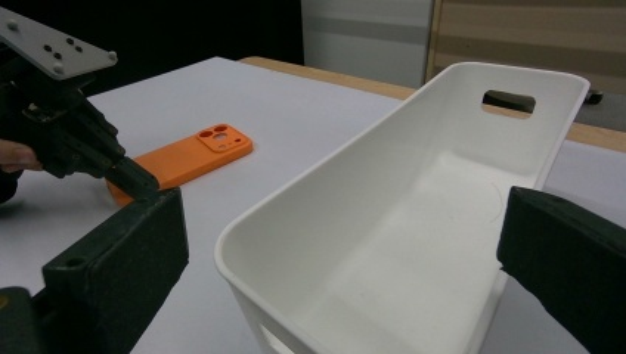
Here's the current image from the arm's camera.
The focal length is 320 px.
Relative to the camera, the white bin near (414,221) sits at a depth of 10 inches.
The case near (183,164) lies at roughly 13 inches from the camera.
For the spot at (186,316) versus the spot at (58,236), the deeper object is the spot at (58,236).
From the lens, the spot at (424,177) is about 12 inches away.
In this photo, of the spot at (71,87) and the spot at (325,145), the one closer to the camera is the spot at (71,87).
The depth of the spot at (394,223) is 10 inches.
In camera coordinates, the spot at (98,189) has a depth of 13 inches.
